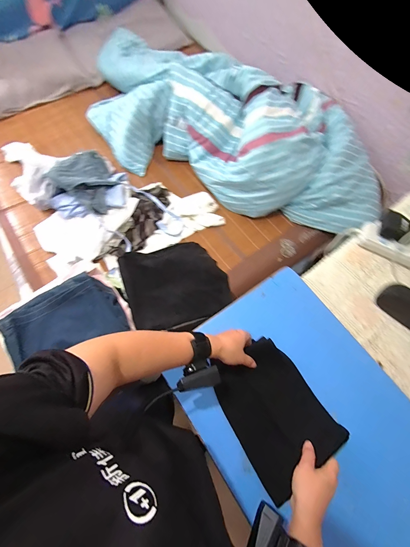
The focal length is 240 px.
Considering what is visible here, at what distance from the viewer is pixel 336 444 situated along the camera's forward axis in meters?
0.435

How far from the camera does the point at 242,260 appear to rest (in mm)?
1009

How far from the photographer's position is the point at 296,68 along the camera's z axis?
1222 mm

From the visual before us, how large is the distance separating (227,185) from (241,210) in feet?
0.424

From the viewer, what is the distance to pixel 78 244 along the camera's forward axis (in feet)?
3.161

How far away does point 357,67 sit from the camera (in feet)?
3.422

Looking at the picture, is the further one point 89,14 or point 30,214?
point 89,14

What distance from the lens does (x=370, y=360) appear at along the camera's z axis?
0.567m

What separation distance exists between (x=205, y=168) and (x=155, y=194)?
0.839ft

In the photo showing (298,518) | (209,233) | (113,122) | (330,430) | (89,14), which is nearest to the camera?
(298,518)

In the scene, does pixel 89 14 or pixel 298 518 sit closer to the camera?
pixel 298 518

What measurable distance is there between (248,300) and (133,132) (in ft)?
3.290

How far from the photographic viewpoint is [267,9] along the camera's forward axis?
1521mm

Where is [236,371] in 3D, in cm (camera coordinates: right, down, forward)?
(6.6, 20.9, 51.4)

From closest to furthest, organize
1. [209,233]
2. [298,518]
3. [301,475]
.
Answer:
[298,518] < [301,475] < [209,233]

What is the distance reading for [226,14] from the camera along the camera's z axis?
1616mm

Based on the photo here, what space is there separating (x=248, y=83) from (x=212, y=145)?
0.871 ft

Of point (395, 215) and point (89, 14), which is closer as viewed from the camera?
point (395, 215)

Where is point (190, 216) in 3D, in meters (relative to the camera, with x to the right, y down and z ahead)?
(-0.063, -0.254, 1.072)

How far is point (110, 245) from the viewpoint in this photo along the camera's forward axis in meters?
1.009

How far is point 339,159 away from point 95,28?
65.36 inches

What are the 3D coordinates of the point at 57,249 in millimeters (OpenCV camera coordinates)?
(-614, -100, 1005)
